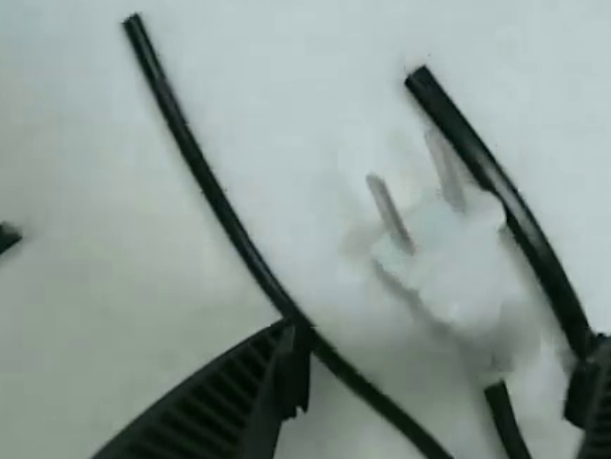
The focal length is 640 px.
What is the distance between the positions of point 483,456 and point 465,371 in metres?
0.03

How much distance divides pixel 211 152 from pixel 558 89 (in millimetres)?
72

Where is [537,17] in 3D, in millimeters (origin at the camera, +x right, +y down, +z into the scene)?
(43, -40, 120)

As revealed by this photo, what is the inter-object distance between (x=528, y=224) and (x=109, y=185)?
9.1 centimetres

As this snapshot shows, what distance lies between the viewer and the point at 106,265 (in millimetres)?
153

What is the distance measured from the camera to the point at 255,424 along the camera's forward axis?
0.11 metres

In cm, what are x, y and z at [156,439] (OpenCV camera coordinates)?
(-2.2, 3.2, 9.7)

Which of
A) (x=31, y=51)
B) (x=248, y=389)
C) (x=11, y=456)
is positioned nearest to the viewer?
(x=248, y=389)

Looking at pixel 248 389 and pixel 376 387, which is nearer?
pixel 248 389

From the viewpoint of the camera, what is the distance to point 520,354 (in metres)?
0.14

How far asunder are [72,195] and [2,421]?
0.237 feet

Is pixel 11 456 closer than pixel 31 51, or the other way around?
pixel 31 51

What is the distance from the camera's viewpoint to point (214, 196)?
13.8 centimetres

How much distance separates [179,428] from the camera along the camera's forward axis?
0.10 m

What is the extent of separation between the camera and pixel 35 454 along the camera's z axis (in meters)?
0.18

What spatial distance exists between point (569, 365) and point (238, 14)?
0.345ft

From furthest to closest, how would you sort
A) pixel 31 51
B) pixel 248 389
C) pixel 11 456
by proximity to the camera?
pixel 11 456 > pixel 31 51 > pixel 248 389

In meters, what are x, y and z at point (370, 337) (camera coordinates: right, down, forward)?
(0.015, 0.025, 0.149)

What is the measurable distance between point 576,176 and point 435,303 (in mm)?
40

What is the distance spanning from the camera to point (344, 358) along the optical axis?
0.498 ft

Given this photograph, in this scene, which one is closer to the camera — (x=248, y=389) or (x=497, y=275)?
(x=248, y=389)

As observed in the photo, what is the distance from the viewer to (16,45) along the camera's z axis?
137 mm

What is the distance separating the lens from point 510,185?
0.422 ft
